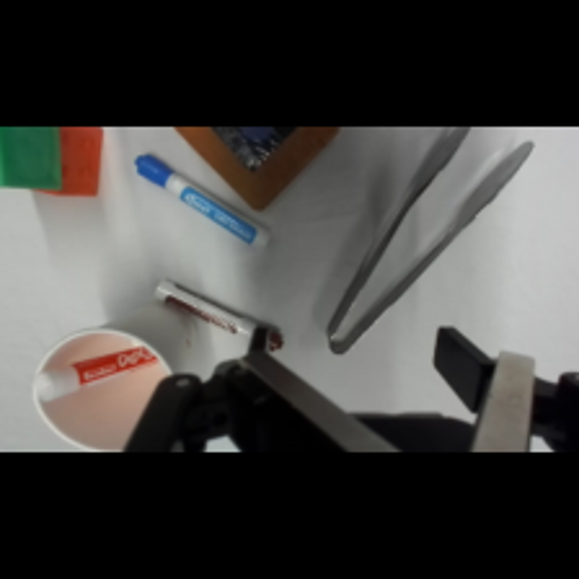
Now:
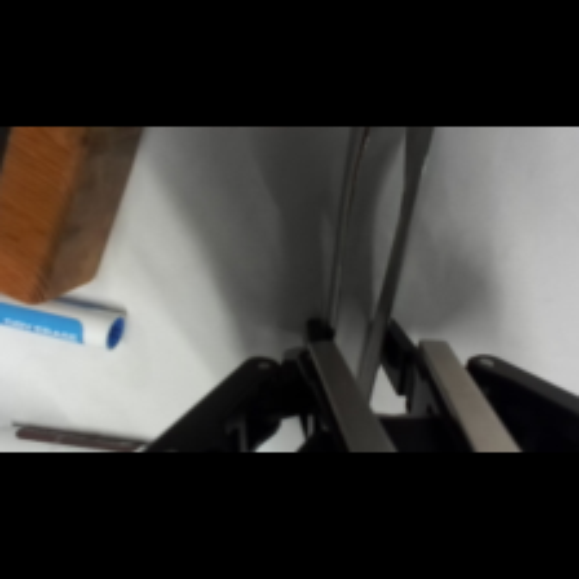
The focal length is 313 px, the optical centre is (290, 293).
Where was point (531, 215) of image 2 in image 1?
[484, 252]
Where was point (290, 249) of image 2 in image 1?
[371, 230]
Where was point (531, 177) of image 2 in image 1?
[489, 234]
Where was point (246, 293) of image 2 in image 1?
[340, 245]
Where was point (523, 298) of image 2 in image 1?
[470, 292]
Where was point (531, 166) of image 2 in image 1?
[490, 229]
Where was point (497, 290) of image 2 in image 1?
[459, 284]
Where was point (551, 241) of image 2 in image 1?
[490, 267]
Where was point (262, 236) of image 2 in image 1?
[360, 218]
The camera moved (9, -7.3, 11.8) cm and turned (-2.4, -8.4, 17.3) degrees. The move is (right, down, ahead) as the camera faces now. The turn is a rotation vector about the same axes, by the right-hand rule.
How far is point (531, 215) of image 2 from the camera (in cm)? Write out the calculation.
Match in image 1: (484, 252)
Lens distortion: small
With the camera's turn undone = (484, 252) rotated by (2.4, 8.4, -17.3) degrees = (530, 163)
Disparity in y = 163 - 215 = -52 px
Pixels from centre = 163 - 293 = -130 px
Depth = (focal length * move down - pixels from centre * move ahead) / disparity = (313 * (-7.3) - (-130) * 11.8) / (-52) = (-2284.9 - (-1534)) / (-52) = -750.9 / (-52) = 14.4 cm
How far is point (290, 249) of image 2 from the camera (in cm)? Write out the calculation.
Match in image 1: (371, 230)
Lens distortion: small
With the camera's turn undone = (371, 230) rotated by (2.4, 8.4, -17.3) degrees = (396, 183)
Disparity in x = 396 - 290 = 106 px
Pixels from centre = 396 - 290 = 106 px
Depth = (focal length * move right - pixels from centre * move ahead) / disparity = (313 * 9 - 106 * 11.8) / 106 = (2817 - 1250.8) / 106 = 1566.2 / 106 = 14.8 cm
